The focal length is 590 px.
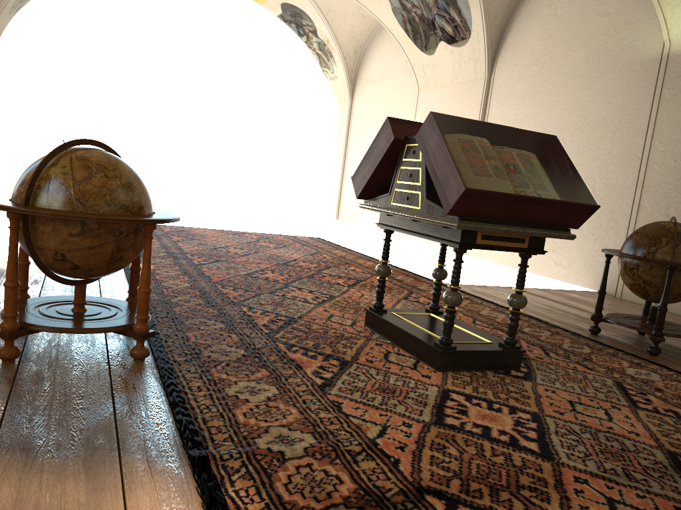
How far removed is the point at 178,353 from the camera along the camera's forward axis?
419cm

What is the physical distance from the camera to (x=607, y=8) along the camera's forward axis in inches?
425

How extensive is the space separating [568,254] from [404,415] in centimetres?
880

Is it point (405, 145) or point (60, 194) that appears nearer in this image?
point (60, 194)

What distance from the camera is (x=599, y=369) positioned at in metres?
5.17

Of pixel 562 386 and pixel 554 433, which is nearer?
pixel 554 433

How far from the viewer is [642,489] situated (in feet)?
9.75

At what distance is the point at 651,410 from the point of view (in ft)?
13.9

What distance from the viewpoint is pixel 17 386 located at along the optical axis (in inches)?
132

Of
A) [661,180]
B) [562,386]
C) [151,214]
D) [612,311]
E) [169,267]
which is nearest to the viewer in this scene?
[151,214]

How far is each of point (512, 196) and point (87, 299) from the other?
10.7 ft

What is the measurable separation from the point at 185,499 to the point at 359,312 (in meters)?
3.97

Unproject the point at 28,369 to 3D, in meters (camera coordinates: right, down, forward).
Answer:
(-1.91, 0.63, 3.61)

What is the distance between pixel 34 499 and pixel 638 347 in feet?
19.7

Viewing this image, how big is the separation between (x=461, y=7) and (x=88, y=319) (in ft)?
40.1

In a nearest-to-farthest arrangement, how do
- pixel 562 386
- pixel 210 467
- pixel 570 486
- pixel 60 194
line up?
pixel 210 467 < pixel 570 486 < pixel 60 194 < pixel 562 386

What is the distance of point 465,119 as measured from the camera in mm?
4553

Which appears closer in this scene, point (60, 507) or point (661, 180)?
point (60, 507)

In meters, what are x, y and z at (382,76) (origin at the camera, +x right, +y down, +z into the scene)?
(1.35, -6.12, 18.88)

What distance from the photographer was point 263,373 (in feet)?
13.1

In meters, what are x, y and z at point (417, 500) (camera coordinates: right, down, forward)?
(0.34, 1.03, 2.60)

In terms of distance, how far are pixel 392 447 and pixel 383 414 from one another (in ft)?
1.52

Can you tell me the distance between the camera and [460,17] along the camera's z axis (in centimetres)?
1372
